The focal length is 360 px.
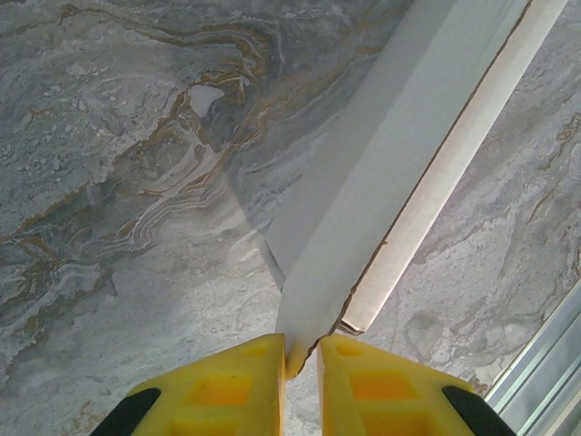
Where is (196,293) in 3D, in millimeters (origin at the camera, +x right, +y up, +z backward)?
(-63, -49, -230)

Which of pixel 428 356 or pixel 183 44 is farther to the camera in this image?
pixel 428 356

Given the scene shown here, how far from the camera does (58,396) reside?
221mm

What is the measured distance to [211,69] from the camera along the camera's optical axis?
0.730 feet

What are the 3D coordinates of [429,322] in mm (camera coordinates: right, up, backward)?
(97, -75, -255)

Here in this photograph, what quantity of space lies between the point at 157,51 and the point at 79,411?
9.08 inches

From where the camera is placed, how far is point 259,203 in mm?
232

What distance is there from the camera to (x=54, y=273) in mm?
216

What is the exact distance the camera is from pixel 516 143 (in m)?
0.256

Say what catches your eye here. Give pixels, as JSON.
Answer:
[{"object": "box", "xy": [389, 164]}]

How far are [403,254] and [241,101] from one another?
0.546 ft

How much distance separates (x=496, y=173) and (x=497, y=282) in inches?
3.13

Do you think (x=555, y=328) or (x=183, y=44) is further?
(x=555, y=328)

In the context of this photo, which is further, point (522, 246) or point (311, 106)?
point (522, 246)

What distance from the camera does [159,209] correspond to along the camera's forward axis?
22.3 centimetres

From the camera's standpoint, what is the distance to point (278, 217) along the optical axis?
0.225 meters

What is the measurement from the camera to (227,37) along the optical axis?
0.223 metres

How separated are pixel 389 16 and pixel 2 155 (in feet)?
0.845
